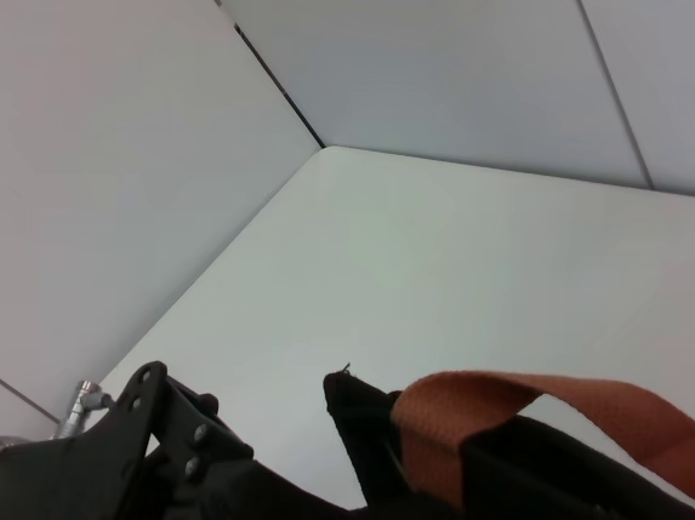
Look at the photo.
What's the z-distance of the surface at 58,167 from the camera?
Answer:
It's 68.9 cm away.
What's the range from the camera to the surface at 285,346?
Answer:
Estimated at 62.3 cm.
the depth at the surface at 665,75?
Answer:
Depth: 41.6 cm.
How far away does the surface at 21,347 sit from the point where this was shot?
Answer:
Close to 70.8 cm.
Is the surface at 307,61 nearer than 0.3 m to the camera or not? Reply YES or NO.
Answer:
NO
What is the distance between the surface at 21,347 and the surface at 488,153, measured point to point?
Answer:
Estimated: 47.0 cm.
